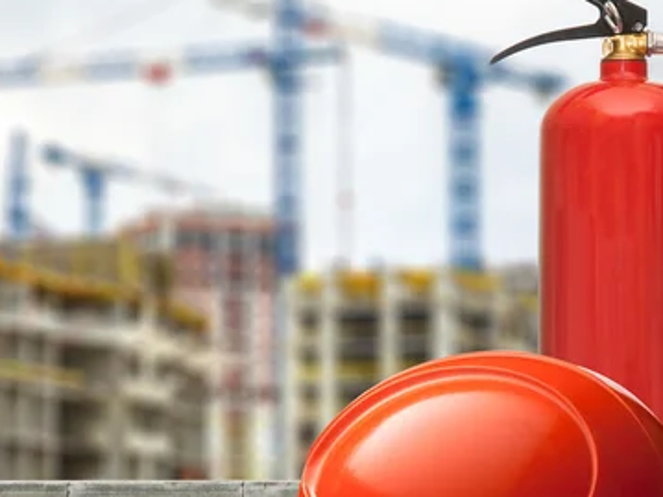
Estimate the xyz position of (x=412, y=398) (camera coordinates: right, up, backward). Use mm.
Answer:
(217, -399, -4998)

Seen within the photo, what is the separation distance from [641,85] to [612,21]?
357mm

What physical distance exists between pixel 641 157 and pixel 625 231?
24 centimetres

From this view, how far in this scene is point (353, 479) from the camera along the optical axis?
495 cm

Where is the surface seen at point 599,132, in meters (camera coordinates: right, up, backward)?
(0.84, 0.36, -5.89)

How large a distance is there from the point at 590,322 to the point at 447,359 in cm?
87

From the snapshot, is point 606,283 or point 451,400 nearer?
point 451,400

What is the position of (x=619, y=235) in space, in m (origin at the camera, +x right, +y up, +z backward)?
(0.89, 0.04, -5.82)

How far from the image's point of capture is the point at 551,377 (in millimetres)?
4998

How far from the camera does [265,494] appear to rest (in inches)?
380

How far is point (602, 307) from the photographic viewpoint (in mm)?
5825

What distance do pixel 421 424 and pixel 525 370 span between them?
325mm

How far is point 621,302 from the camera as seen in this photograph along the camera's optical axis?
19.1 ft

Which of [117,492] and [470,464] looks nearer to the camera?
[470,464]

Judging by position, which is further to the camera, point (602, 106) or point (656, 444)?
point (602, 106)

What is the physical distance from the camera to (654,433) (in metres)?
5.00

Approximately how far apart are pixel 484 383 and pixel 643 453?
0.45 metres

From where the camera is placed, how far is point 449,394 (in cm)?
495

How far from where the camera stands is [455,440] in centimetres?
485

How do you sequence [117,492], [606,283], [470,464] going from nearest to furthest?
[470,464]
[606,283]
[117,492]

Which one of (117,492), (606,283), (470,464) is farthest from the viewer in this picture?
(117,492)

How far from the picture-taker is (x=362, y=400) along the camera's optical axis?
16.8ft

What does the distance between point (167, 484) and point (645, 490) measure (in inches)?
200
